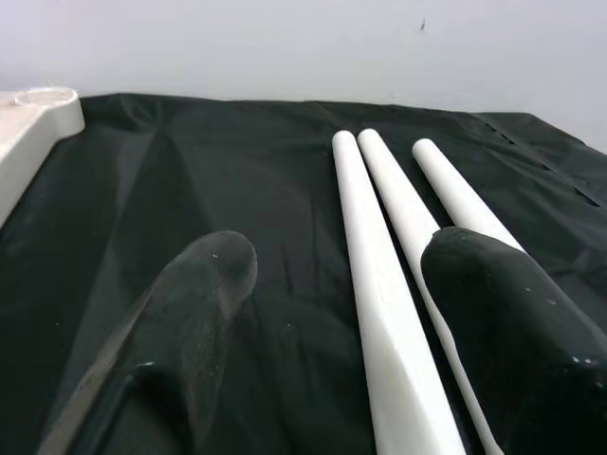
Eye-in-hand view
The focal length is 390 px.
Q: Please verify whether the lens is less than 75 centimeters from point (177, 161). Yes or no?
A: yes
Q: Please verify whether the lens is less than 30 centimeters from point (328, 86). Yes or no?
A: no
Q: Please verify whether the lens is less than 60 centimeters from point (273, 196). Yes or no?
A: yes
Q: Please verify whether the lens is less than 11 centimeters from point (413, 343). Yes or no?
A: no
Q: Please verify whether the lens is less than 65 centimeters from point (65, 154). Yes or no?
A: yes
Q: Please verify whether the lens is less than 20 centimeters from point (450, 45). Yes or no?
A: no
